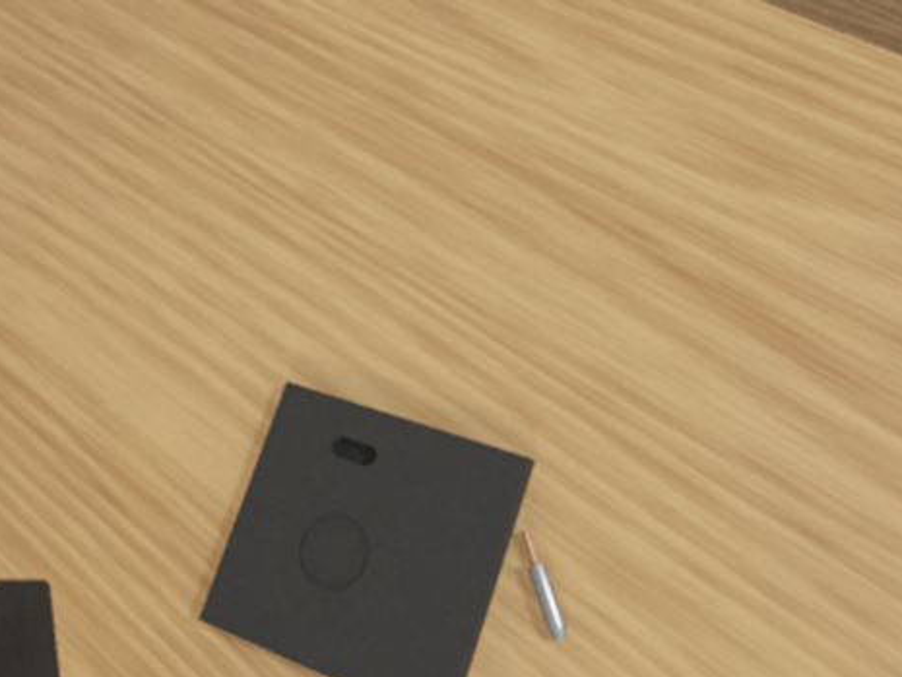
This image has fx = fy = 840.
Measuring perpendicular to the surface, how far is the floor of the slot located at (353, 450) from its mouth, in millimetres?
12 millimetres
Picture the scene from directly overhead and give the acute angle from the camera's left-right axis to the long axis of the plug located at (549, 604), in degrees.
72°
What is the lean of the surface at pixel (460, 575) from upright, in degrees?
90°
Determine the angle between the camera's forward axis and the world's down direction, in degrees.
22°
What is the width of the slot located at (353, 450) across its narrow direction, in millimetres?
12 millimetres
